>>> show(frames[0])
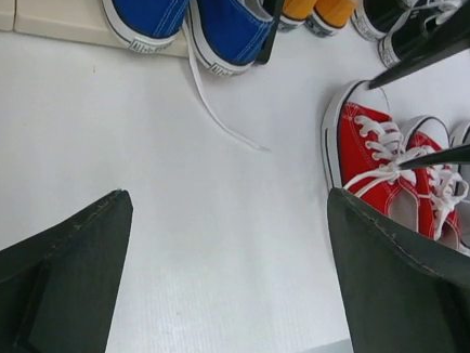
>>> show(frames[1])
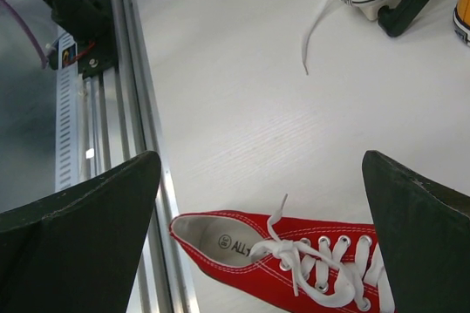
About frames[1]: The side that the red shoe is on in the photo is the right.
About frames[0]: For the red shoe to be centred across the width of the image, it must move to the left.
